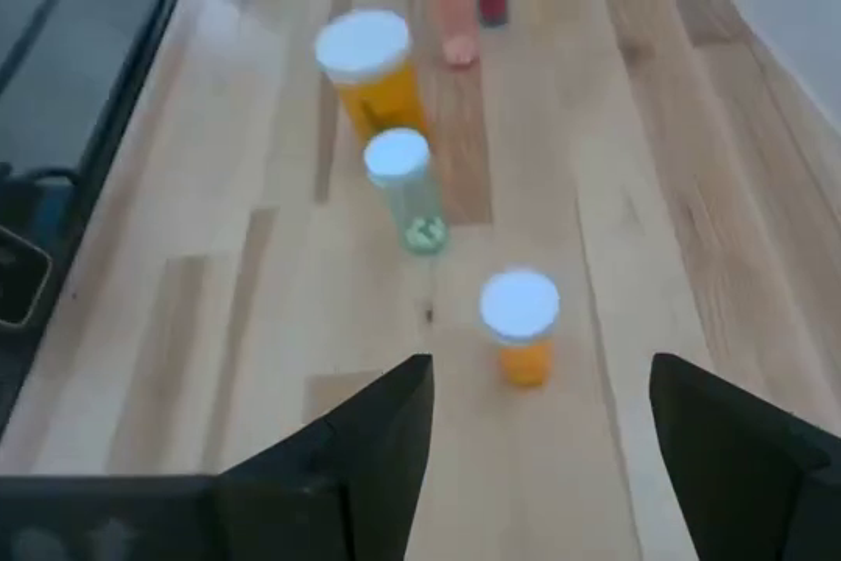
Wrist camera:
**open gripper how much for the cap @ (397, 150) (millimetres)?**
Edge to edge, the cap @ (397, 150) spans 26 millimetres.

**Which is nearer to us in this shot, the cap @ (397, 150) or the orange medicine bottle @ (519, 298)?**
Out of the cap @ (397, 150) and the orange medicine bottle @ (519, 298), closest to the camera is the orange medicine bottle.

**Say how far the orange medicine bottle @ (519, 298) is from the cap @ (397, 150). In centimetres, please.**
As the crow flies, the orange medicine bottle @ (519, 298) to the cap @ (397, 150) is 8.5 centimetres.

